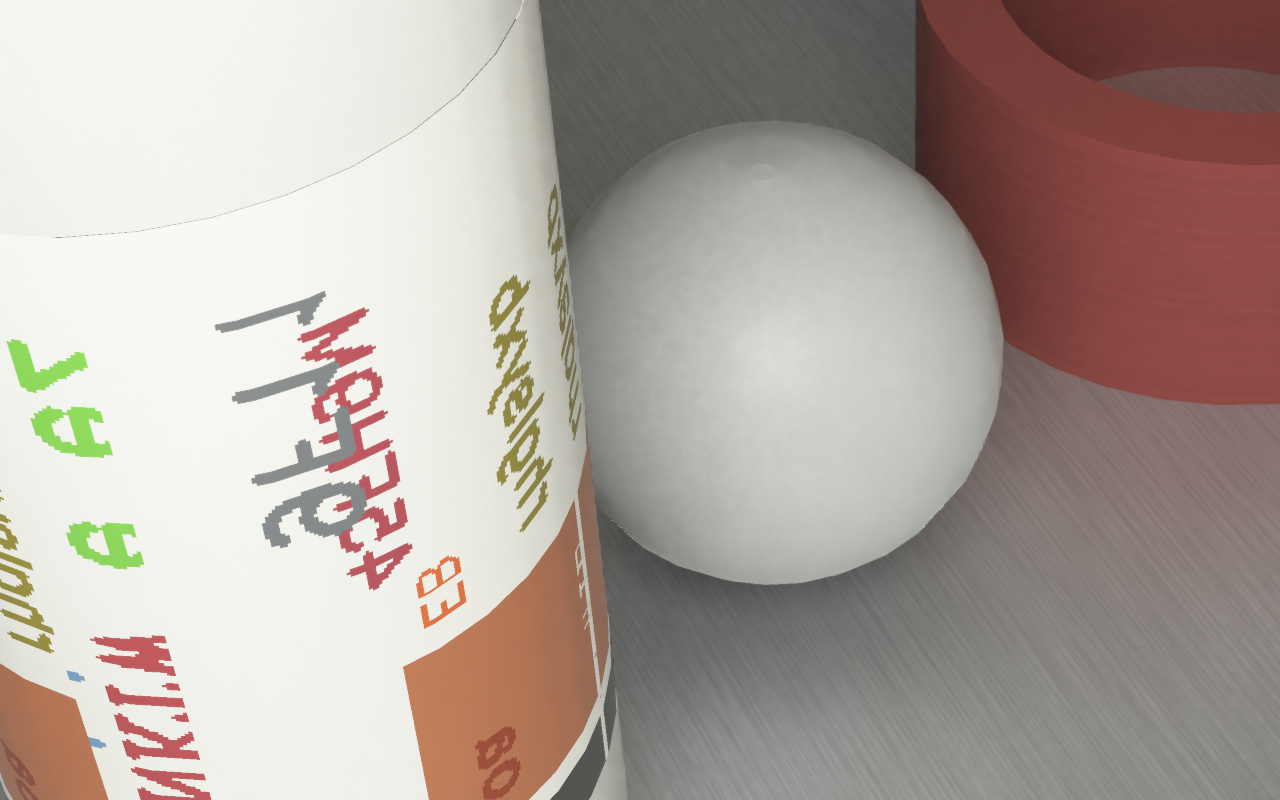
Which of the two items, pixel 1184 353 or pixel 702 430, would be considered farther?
pixel 1184 353

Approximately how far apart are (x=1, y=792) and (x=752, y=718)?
10.7 centimetres

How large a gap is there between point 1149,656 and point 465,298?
0.535 feet

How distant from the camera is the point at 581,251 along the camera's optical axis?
0.374m

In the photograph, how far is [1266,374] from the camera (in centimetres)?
41.6

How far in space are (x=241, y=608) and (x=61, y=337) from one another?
0.038 metres

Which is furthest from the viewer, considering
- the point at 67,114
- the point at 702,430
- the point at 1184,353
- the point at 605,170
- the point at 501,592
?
the point at 605,170

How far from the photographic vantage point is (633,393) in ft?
1.185

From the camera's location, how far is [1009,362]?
0.431 metres

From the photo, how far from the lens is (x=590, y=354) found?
1.200 feet

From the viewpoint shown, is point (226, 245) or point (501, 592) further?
point (501, 592)

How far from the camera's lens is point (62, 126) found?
22.4 centimetres

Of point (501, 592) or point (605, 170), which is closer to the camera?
point (501, 592)

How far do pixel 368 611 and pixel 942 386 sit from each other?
0.382 ft

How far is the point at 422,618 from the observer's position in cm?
27.7

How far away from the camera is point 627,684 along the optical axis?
0.388m

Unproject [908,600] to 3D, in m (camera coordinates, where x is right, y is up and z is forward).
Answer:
(0.040, -0.030, 0.396)

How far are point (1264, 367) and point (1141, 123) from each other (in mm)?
46

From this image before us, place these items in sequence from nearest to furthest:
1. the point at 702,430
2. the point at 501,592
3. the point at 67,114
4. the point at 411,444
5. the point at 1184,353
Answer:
the point at 67,114, the point at 411,444, the point at 501,592, the point at 702,430, the point at 1184,353

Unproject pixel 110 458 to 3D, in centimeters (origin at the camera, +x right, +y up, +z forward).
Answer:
(-4.9, -0.5, 25.1)

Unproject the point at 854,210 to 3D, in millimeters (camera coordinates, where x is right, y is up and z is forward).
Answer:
(29, 26, 362)

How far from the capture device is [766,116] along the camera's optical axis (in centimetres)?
48.2

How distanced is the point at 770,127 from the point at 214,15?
165mm
